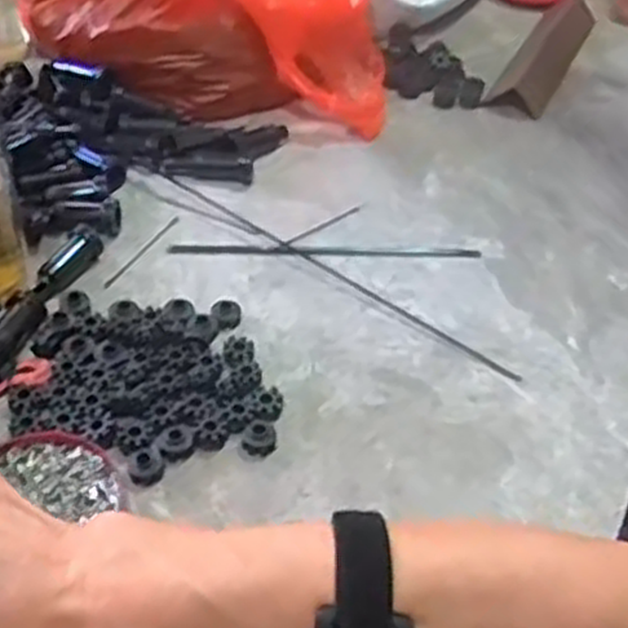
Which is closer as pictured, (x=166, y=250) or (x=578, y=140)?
(x=166, y=250)

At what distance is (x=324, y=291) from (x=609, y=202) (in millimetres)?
249

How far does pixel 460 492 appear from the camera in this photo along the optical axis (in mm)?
489

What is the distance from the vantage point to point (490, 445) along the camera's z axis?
0.517 m

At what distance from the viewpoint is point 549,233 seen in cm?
66.4

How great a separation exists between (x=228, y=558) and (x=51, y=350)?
23.7 cm

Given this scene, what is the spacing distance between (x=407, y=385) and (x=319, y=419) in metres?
0.061

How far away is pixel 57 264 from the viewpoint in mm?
568

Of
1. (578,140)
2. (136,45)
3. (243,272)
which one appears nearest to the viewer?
(243,272)

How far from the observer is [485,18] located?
0.899 metres

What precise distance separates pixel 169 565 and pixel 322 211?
382 millimetres

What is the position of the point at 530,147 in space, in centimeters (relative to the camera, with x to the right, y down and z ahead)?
(17.4, -13.4, 74.4)

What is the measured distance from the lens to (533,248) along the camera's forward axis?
2.122 ft

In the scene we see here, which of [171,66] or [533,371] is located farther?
[171,66]

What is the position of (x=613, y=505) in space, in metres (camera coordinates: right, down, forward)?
(0.161, 0.104, 0.492)

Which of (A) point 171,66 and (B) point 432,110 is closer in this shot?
(A) point 171,66

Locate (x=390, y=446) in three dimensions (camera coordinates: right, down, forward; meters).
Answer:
(0.043, 0.075, 0.507)

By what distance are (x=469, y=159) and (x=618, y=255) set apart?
141 mm

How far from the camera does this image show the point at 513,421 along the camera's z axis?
0.529 metres

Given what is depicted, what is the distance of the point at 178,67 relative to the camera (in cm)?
68.9

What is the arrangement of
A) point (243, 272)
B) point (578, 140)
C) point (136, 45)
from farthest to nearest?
point (578, 140) → point (136, 45) → point (243, 272)

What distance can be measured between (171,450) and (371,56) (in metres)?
0.423

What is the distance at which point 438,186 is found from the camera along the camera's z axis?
69.2 cm
